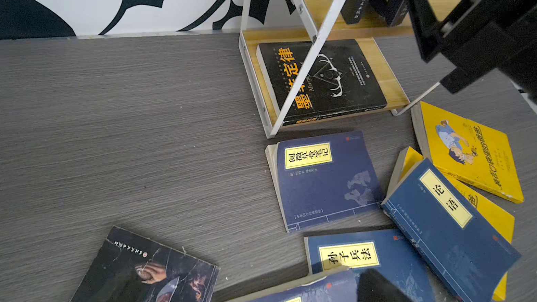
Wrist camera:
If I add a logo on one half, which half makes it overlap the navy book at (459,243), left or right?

right

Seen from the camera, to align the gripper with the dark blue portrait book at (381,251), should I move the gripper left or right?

right

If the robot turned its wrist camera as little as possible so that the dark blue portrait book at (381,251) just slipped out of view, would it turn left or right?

left

